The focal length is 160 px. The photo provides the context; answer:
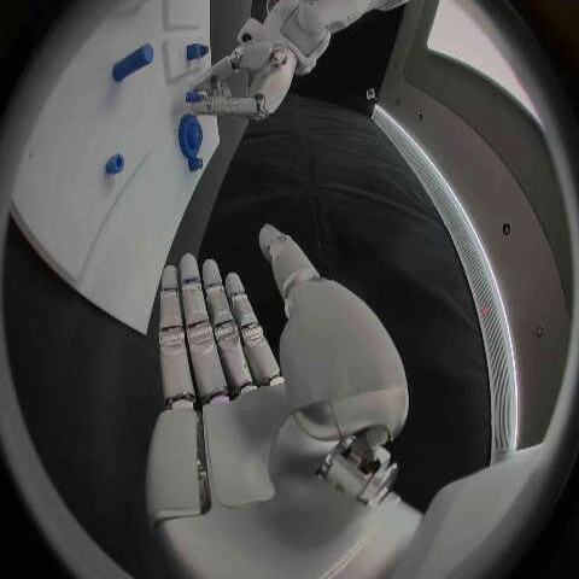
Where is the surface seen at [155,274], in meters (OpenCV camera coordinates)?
(-0.172, -0.015, 0.171)

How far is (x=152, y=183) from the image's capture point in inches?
5.52

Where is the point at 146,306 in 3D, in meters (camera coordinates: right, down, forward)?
(-0.172, 0.018, 0.155)

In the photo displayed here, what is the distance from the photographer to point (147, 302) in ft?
0.52

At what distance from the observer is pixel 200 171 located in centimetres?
26.5

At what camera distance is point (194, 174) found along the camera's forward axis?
0.24 m

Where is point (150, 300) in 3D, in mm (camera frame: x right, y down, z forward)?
(-173, 13, 162)

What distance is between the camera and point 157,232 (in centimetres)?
16.7

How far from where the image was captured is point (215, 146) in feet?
1.02

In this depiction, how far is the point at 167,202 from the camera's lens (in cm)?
17.8

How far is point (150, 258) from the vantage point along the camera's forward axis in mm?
158

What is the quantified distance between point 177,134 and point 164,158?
1.82 inches

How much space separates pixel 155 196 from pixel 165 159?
0.05 metres

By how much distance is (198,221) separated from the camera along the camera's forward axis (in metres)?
0.31
